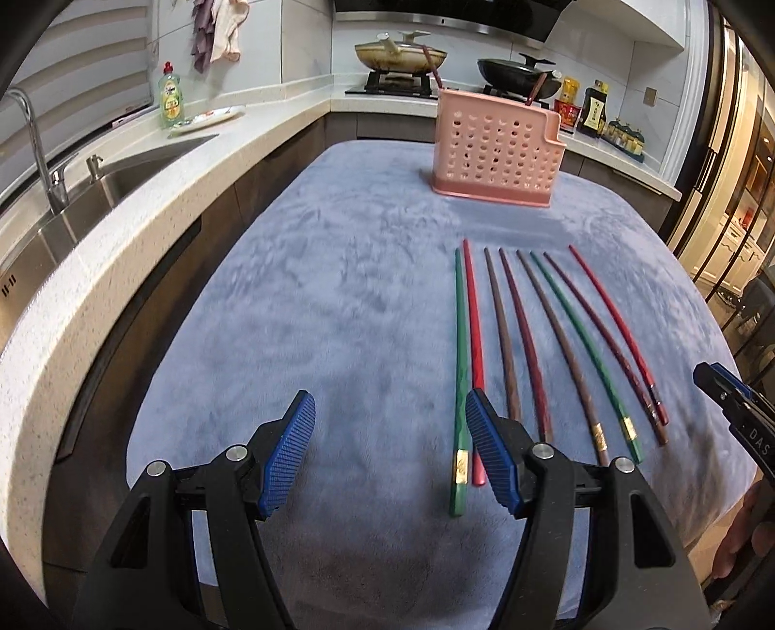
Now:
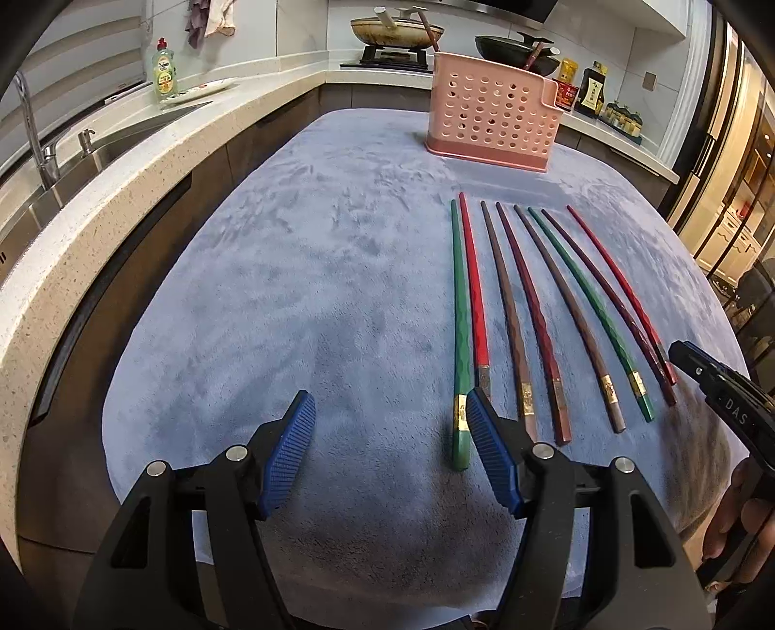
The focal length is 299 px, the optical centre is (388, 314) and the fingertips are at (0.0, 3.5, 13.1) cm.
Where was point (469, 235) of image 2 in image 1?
[472, 286]
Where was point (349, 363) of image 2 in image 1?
[359, 422]
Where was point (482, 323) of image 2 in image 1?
[481, 380]
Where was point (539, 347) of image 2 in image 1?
[535, 401]
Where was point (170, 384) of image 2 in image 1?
[193, 435]
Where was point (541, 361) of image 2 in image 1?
[536, 414]
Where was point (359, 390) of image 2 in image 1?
[368, 448]
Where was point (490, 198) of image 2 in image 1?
[493, 244]
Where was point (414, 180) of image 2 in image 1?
[419, 226]
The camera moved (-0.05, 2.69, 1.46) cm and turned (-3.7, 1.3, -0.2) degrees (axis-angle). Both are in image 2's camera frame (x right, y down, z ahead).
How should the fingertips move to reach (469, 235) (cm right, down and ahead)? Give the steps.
Match in image 1: (472, 286)
Lens distortion: too large to triangulate
Depth by eye ≈ 23.8 cm
Right of the camera ≈ 6.8 cm
Down from the camera ≈ -6.6 cm
From the fingertips = (right, down, depth) − fingertips = (6.8, -6.6, 23.8) − (0.0, 3.5, 13.1) = (6.8, -10.1, 10.7) cm
Is that point where the fingertips would close? no
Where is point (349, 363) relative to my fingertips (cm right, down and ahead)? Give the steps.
Match in image 1: (359, 422)
Lens distortion: too large to triangulate
Depth by eye ≈ 16.0 cm
Right of the camera = (x − centre x) × depth / focal length = (349 − 388) × 16.0 / 299 = -2.1 cm
Down from the camera = (y − centre y) × depth / focal length = (363 − 314) × 16.0 / 299 = 2.6 cm
From the fingertips = (right, down, depth) − fingertips = (-2.1, 2.6, 16.0) − (0.0, 3.5, 13.1) = (-2.1, -0.9, 2.9) cm
Is that point where the fingertips would close? no
